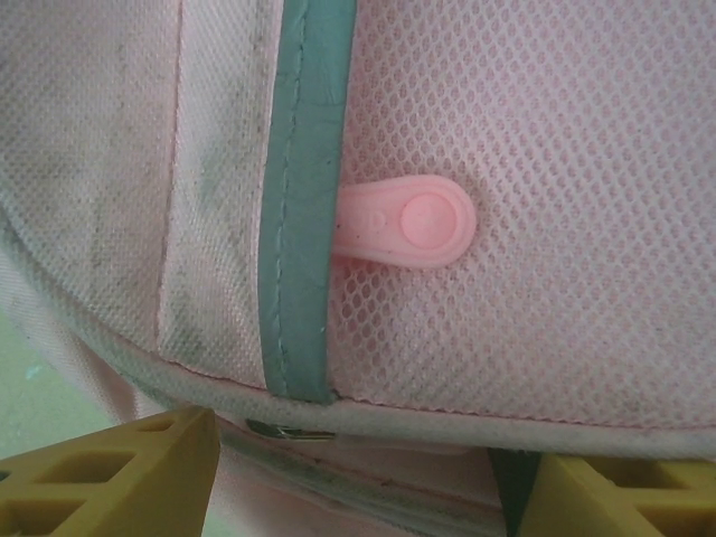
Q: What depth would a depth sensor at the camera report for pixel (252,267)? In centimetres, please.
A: roughly 7.5 cm
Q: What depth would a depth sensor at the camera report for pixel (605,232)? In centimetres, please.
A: roughly 6.8 cm
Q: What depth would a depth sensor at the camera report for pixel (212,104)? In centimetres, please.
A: roughly 7.9 cm
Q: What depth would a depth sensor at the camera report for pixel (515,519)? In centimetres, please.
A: roughly 8.0 cm
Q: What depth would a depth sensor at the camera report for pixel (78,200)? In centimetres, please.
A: roughly 8.2 cm
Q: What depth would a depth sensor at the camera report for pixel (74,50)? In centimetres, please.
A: roughly 8.0 cm
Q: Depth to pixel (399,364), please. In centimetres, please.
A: roughly 7.4 cm
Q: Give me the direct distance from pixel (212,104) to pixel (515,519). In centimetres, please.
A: roughly 9.5 cm
